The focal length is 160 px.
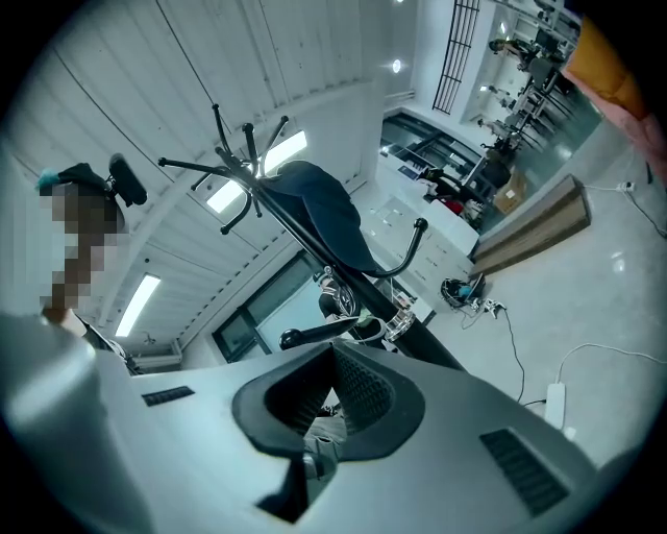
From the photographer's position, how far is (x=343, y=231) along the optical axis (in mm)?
215

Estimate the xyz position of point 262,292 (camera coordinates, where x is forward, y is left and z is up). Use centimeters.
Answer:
(329.7, 154.8, -59.1)

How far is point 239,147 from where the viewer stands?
1.221 m

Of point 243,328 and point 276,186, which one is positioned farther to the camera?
point 243,328

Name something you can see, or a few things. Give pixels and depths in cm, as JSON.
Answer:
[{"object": "dark garment", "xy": [325, 214], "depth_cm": 20.9}]

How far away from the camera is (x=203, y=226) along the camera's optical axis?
170.3 cm

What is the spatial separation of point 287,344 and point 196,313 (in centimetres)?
382.7

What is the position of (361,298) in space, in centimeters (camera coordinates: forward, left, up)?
(23.0, -4.3, -4.9)

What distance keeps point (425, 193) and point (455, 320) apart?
8.176ft

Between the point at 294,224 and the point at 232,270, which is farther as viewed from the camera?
the point at 232,270

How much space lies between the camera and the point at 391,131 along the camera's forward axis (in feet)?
14.706

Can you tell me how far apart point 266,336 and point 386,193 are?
4.036 meters

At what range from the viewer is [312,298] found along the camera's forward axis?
315.0cm

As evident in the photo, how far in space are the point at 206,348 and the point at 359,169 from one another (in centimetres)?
513.8

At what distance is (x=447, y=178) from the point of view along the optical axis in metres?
2.697

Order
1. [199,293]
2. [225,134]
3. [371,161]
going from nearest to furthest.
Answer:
1. [225,134]
2. [199,293]
3. [371,161]

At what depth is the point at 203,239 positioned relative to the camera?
5.978 ft

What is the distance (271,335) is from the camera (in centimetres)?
299.3
